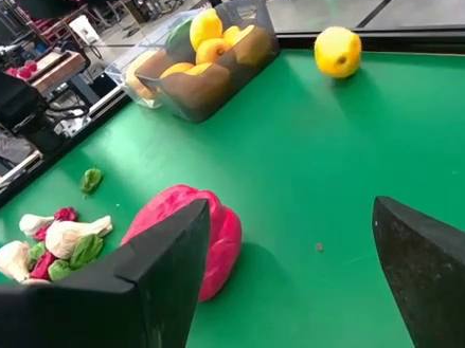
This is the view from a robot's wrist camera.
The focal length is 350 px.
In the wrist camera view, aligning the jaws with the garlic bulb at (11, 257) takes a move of 29.9 cm to the left and 19.7 cm down.
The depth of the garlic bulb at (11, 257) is 40.3 cm.
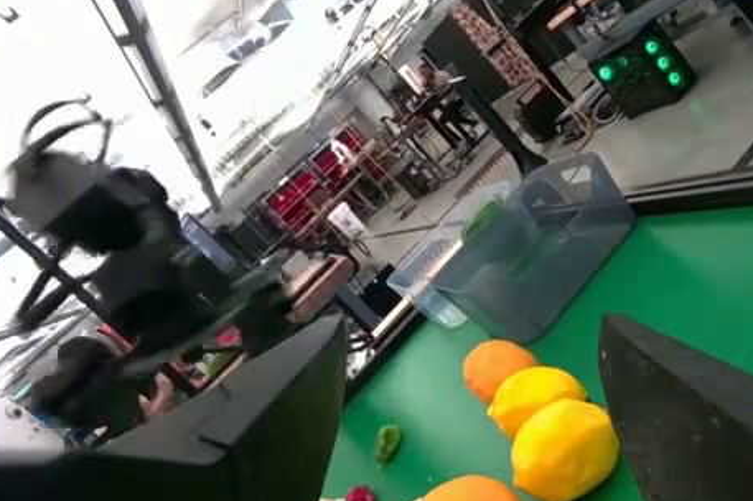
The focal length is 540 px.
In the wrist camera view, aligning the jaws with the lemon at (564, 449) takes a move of 7.1 cm to the right and 16.3 cm down.
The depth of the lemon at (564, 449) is 31.2 cm.
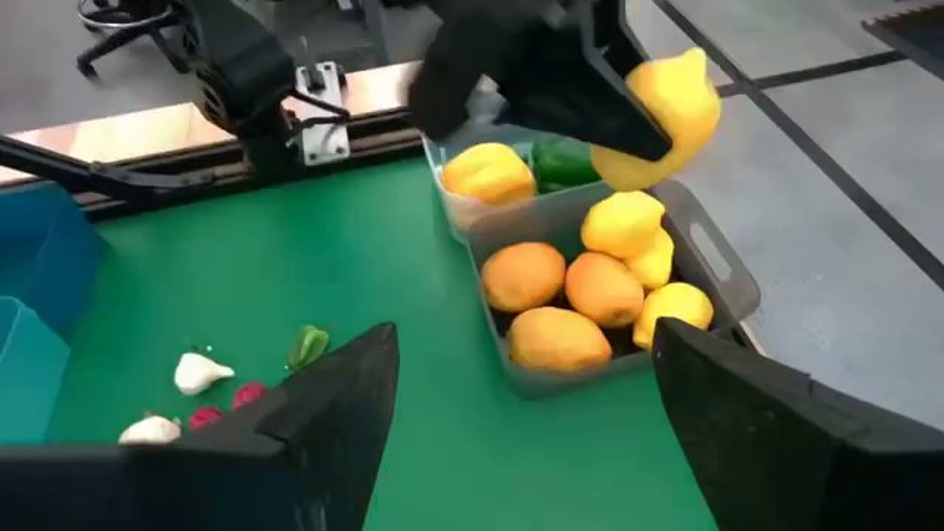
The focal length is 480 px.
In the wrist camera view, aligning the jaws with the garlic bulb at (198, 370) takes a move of 23.8 cm to the left and 16.5 cm down.
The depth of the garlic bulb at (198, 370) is 39.3 cm.
